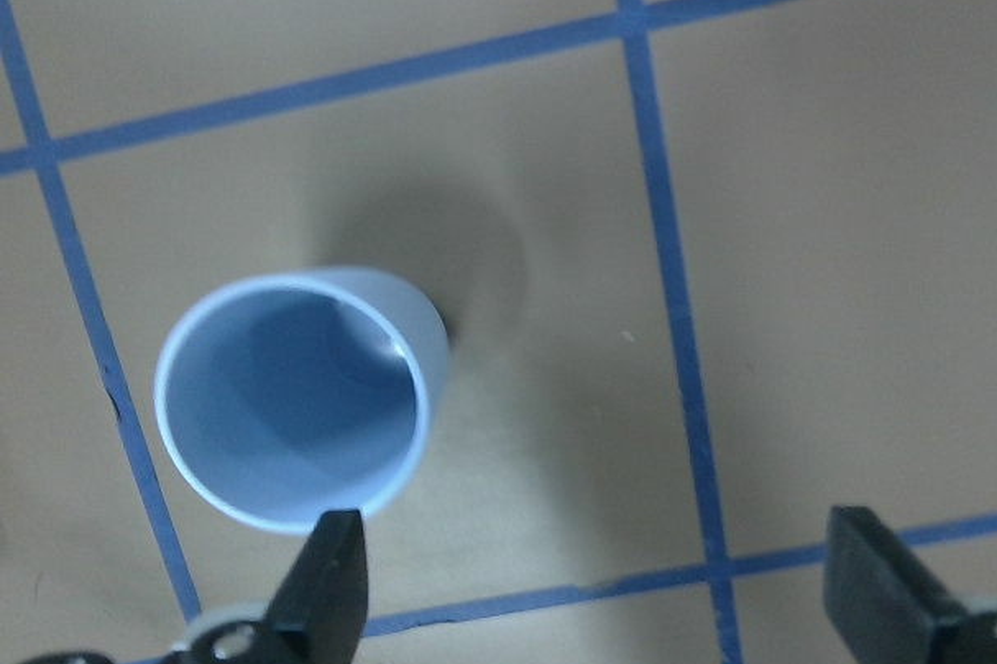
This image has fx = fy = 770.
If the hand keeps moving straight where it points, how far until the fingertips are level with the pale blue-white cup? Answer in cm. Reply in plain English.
Looks like 14 cm.

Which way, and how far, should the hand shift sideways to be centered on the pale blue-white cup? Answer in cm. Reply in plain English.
Probably 11 cm to the left.

